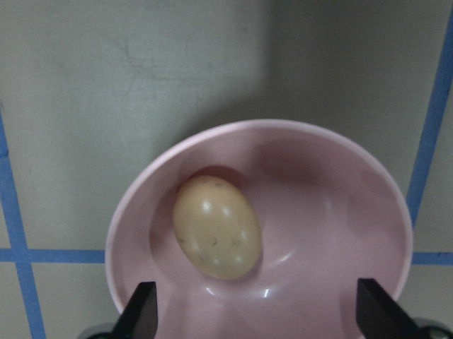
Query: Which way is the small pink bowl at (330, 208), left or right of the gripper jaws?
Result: right
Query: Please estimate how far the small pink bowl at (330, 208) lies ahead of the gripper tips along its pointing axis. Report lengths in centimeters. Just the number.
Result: 2.1
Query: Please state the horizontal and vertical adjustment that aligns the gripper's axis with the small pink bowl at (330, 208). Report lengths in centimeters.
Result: right 4.3, then up 3.5
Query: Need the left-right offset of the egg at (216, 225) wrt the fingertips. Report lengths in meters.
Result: left 0.018
